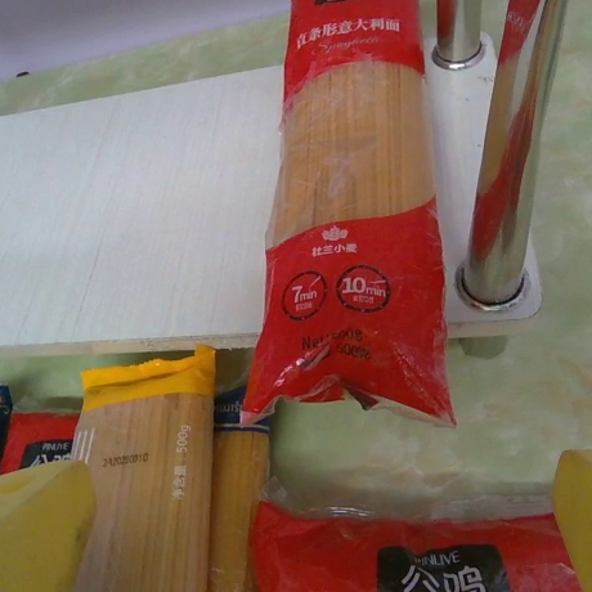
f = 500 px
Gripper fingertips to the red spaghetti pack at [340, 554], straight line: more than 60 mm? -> yes
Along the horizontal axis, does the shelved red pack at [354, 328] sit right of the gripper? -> yes
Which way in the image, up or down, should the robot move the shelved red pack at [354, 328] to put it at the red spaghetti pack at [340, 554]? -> down
